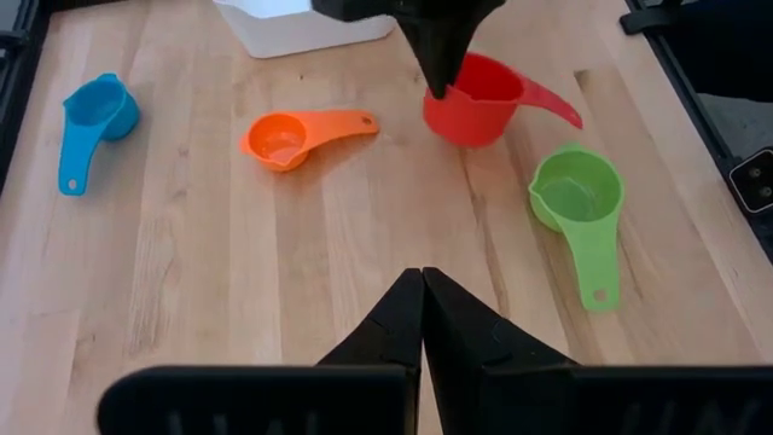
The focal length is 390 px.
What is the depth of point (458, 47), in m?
0.28
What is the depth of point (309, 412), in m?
0.04
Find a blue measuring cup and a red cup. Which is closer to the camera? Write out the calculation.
Blue measuring cup: pixel (100, 108), depth ≈ 42.4 cm
Red cup: pixel (468, 116), depth ≈ 31.6 cm
Depths: 31.6 < 42.4
Answer: red cup
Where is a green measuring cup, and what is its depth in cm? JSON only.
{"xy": [575, 187], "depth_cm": 35.6}
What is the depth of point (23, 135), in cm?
44.8
